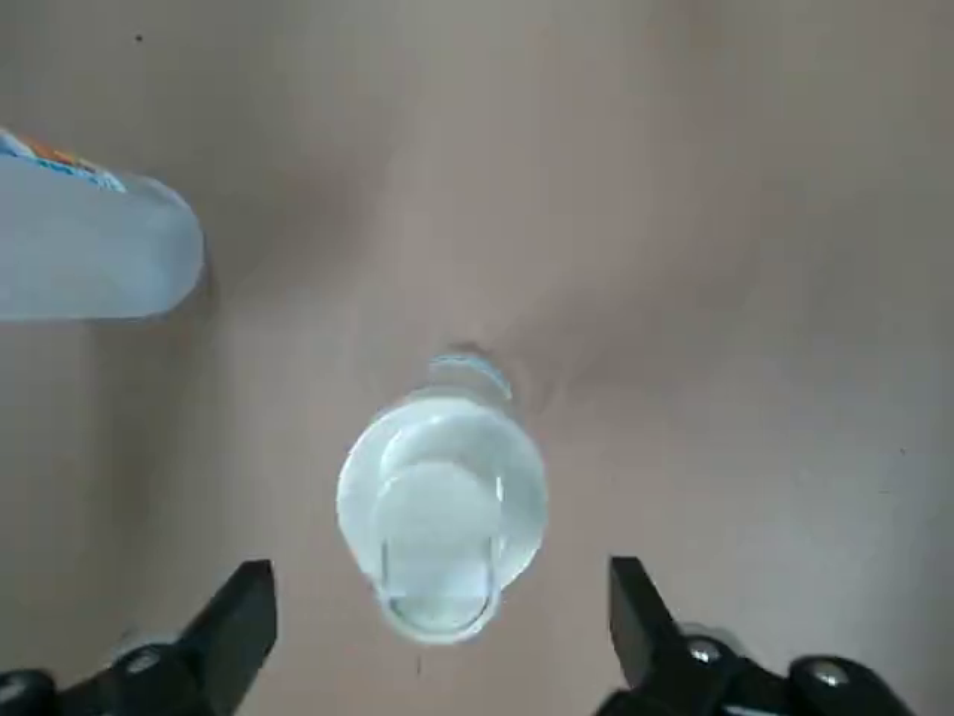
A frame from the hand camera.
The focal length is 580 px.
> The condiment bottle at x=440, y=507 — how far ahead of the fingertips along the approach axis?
~0.4 inches
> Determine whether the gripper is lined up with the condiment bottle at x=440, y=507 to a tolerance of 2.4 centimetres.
yes
